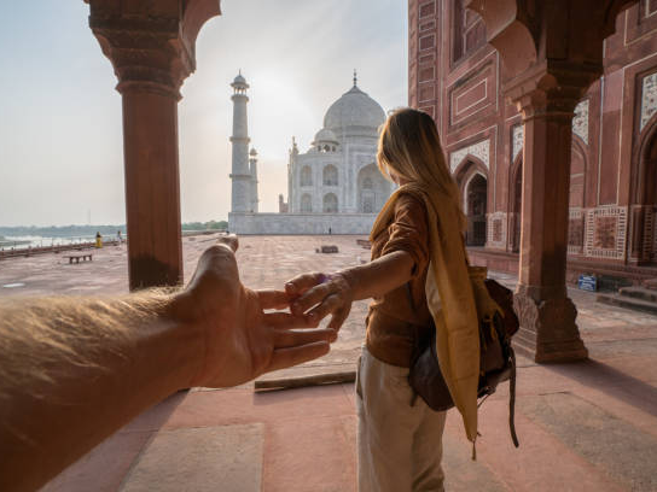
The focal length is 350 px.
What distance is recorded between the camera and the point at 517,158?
329 inches

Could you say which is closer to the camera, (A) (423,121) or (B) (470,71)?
(A) (423,121)

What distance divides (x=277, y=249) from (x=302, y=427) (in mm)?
13827

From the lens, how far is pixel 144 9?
2069mm

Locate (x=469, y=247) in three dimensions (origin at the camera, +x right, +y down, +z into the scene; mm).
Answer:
(4393, 58, 11039)

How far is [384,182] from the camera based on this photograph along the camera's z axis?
122ft

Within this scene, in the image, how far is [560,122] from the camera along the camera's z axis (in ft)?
9.56

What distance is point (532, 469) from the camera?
1.53 meters

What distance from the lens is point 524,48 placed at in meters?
2.90

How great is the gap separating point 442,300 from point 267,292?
0.46 metres

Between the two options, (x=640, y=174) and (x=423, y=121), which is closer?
(x=423, y=121)

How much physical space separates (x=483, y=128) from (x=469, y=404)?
989 cm

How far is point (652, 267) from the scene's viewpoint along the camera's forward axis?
5905mm

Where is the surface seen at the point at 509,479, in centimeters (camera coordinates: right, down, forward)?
(75, 97, 147)

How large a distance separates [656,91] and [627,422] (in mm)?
6389

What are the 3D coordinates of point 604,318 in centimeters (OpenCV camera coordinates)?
(338, 90, 434)

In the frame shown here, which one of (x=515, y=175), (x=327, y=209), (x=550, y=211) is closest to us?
(x=550, y=211)

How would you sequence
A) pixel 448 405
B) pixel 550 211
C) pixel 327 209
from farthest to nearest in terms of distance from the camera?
1. pixel 327 209
2. pixel 550 211
3. pixel 448 405

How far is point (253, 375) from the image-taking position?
710 mm

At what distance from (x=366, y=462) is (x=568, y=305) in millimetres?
2619

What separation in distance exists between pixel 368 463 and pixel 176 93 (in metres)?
2.36

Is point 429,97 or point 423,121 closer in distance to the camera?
point 423,121

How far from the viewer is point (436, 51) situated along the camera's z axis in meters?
11.4
